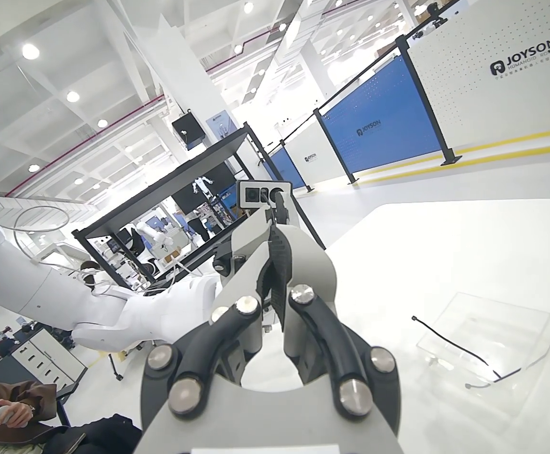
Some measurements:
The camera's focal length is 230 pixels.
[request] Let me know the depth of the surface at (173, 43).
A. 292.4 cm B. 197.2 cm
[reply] A. 292.4 cm
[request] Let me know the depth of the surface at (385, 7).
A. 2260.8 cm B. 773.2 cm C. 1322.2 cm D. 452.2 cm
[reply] D. 452.2 cm
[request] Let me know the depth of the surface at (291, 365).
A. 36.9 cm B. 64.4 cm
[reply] A. 36.9 cm
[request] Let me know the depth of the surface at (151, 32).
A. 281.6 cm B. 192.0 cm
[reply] A. 281.6 cm
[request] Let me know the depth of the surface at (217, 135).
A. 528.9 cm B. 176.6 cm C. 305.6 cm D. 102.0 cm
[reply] C. 305.6 cm
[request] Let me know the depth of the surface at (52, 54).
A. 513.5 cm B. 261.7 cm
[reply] B. 261.7 cm
